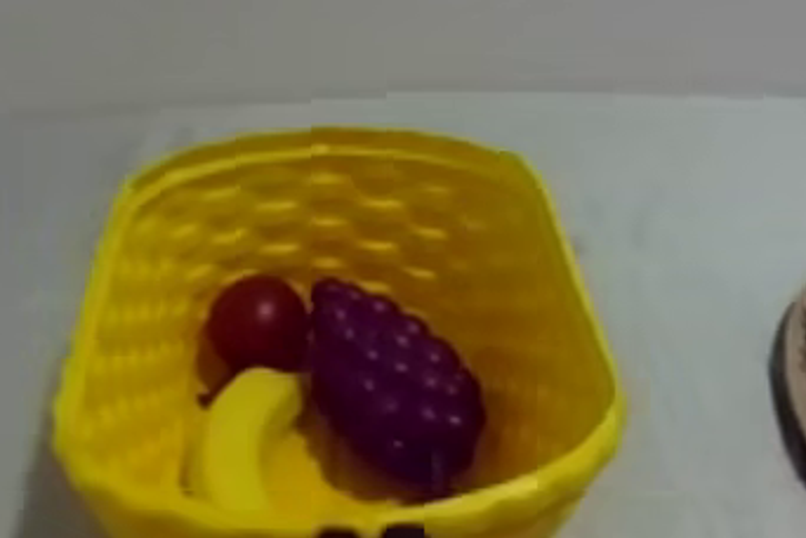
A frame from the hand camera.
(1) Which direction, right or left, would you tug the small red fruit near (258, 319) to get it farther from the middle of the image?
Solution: Left
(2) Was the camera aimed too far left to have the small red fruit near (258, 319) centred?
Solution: No
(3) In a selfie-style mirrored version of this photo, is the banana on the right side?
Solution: Yes
